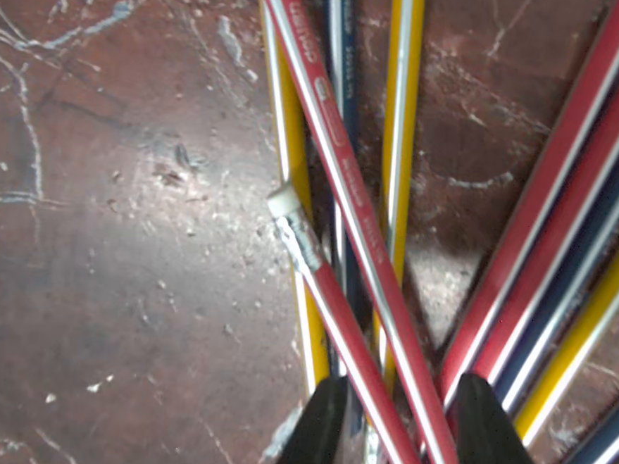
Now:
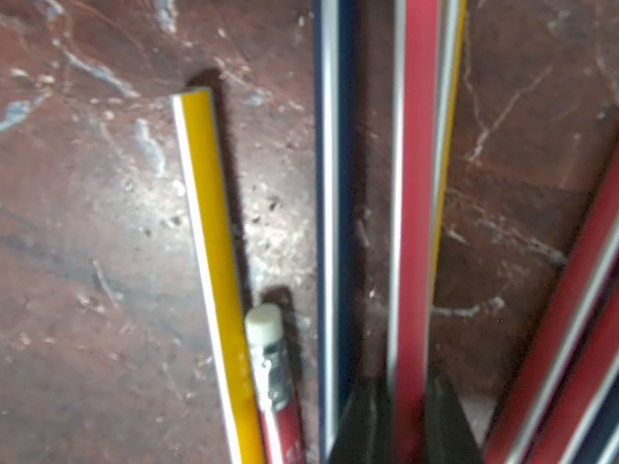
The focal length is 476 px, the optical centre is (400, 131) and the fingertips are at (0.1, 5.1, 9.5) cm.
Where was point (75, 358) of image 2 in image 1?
[156, 223]
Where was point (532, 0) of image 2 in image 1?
out of view
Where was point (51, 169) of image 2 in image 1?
[146, 58]
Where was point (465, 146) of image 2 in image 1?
[485, 42]
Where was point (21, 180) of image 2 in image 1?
[121, 67]
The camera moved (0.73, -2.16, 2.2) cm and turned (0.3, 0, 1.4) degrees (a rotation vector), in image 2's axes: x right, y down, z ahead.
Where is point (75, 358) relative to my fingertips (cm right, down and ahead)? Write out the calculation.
In image 1: (156, 223)
Lens distortion: small
With the camera's turn undone = (156, 223) rotated by (-0.3, 0, -1.4) degrees = (158, 232)
Parallax in y = 232 − 358 = -126 px
Pixels from centre = 232 − 131 = 101 px
Depth = (focal length × move down − pixels from centre × move ahead) ÷ parallax = (476 × (-2.16) − 101 × 2.2) ÷ (-126) = (-1028.16 − 222.2) ÷ (-126) = -1250.36 ÷ (-126) = 9.9 cm
Right of the camera ≈ -6.8 cm
Down from the camera ≈ 4.4 cm
Offset = (right, down, depth) − fingertips = (-6.8, 4.4, 9.9) − (0.1, 5.1, 9.5) = (-6.9, -0.7, 0.4) cm
Between the fingers? no
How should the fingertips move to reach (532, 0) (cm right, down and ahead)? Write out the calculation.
In image 1: out of view, so can't triangulate
Estimated depth ≈ 8.2 cm
Right of the camera = (x − centre x) × depth ÷ focal length = (532 − 400) × 8.2 ÷ 476 = 2.3 cm
Down from the camera = (y − centre y) × depth ÷ focal length = (0 − 131) × 8.2 ÷ 476 = -2.3 cm
Offset = (right, down, depth) − fingertips = (2.3, -2.3, 8.2) − (0.1, 5.1, 9.5) = (2.2, -7.4, -1.3) cm
Between the fingers? no
